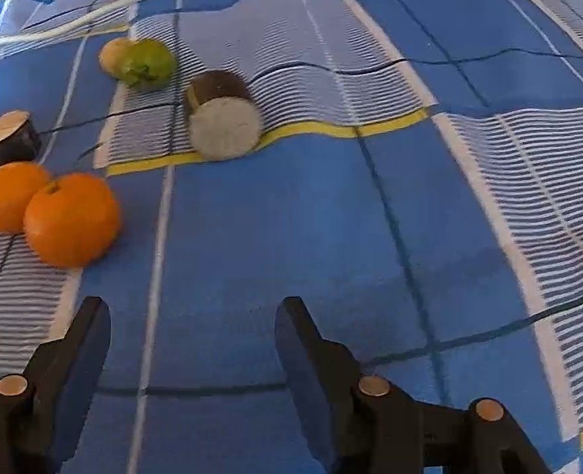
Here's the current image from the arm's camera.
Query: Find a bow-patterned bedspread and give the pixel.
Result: Bow-patterned bedspread not visible
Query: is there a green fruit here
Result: Yes
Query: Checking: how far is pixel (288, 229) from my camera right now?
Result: About 15.7 centimetres
